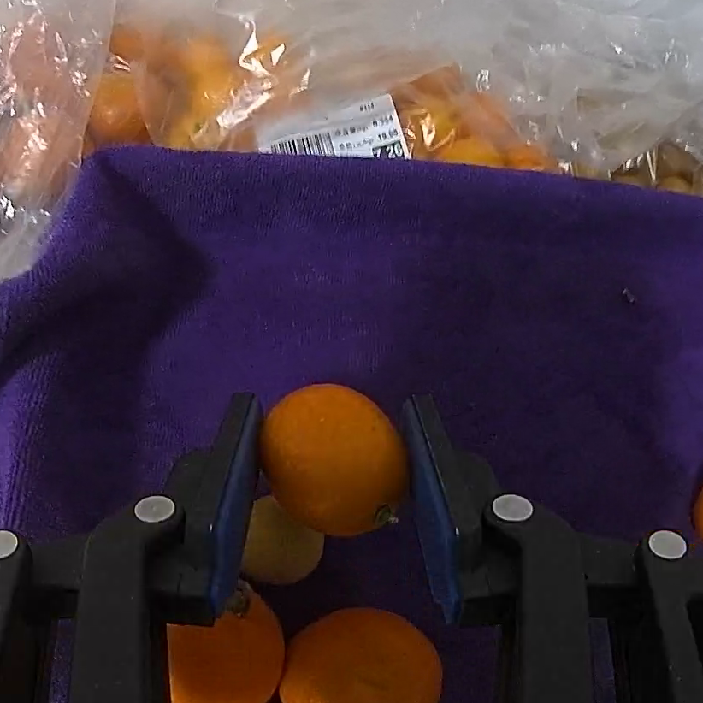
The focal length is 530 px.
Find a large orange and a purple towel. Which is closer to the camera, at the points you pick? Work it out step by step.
Large orange: at (332, 459), depth ~ 9.8 cm
Purple towel: at (588, 336), depth ~ 18.9 cm
Depths: 9.8 < 18.9
Answer: large orange
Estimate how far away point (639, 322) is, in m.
0.197
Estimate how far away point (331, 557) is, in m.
0.134
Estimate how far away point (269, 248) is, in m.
0.189
